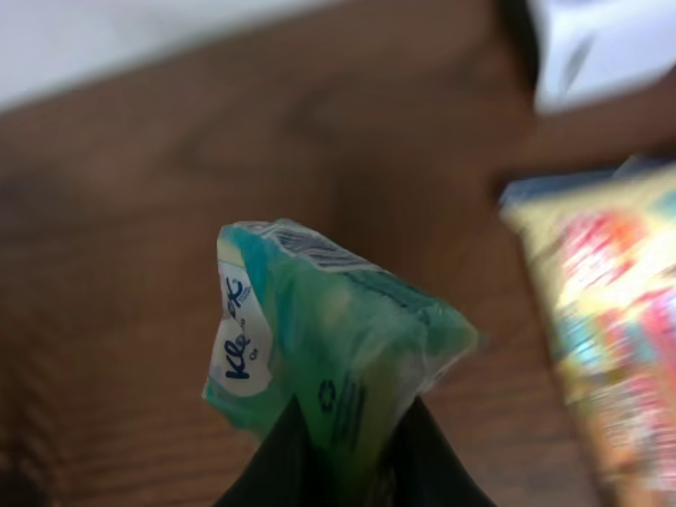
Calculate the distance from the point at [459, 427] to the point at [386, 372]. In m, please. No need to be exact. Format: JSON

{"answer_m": 0.18}

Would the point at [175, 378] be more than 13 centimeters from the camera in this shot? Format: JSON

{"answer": true}

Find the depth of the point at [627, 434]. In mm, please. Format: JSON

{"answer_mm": 197}

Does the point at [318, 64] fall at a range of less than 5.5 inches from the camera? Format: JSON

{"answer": false}

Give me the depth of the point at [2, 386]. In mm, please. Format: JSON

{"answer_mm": 291}

